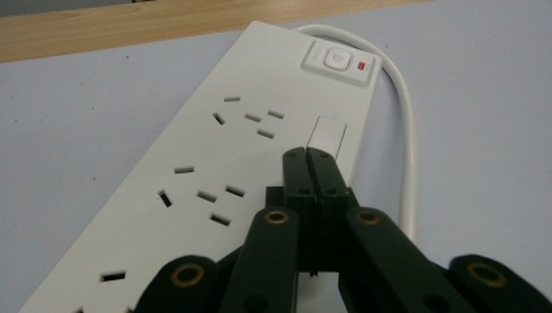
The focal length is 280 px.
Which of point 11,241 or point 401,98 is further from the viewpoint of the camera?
point 401,98

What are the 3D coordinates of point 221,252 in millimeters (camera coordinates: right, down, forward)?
(-19, 33, 98)

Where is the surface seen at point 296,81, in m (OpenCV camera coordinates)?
(0.010, -0.040, 0.150)

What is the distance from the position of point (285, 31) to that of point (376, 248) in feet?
0.491

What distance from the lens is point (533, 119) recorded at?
18.1 cm

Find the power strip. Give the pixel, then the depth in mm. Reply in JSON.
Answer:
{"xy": [197, 171], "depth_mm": 117}

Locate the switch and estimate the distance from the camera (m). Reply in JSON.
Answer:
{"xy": [339, 61], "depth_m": 0.157}

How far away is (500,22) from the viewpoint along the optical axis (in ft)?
0.797

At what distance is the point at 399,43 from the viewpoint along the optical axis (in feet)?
0.711

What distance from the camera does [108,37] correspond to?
23.4 centimetres

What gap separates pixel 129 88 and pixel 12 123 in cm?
6.3

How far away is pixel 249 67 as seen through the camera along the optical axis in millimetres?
154

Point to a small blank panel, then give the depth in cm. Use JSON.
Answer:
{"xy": [326, 137], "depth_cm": 12.9}

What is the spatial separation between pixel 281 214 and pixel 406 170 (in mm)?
78

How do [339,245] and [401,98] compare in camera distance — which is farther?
[401,98]

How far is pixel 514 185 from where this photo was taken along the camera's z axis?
5.99 inches

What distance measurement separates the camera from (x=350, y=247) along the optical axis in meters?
0.068

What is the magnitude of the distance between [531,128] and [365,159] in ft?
0.379

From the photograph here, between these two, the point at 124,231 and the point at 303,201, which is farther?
the point at 124,231

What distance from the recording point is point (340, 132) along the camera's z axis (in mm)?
131
